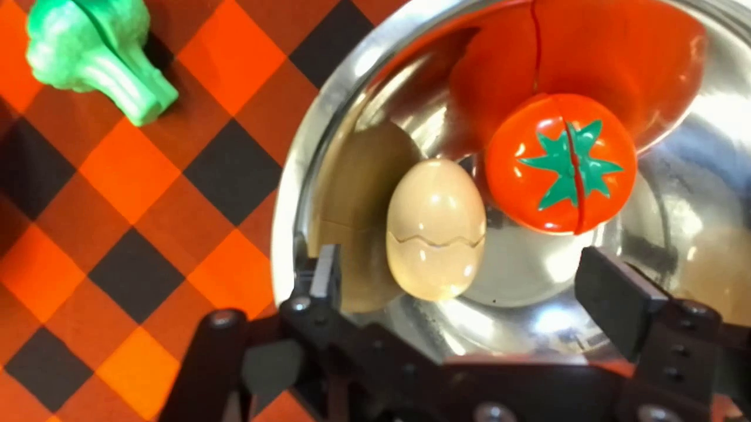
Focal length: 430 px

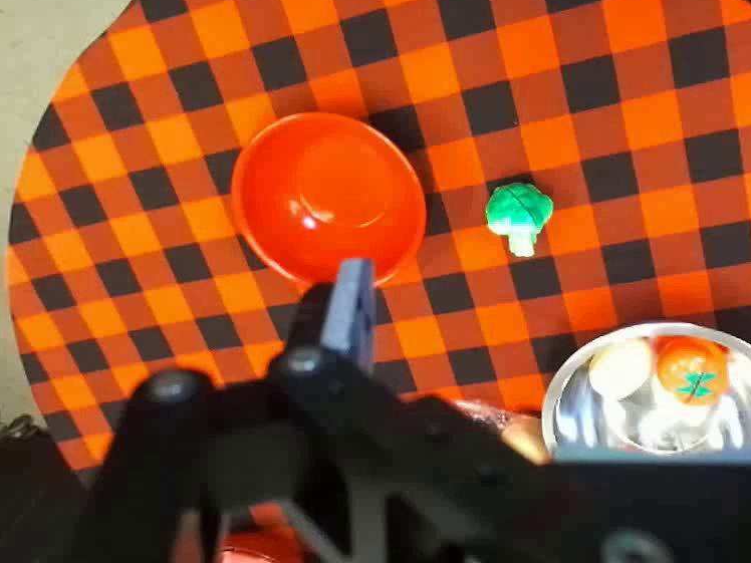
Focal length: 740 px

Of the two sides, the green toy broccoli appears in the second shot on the right.
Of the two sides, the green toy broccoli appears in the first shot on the left.
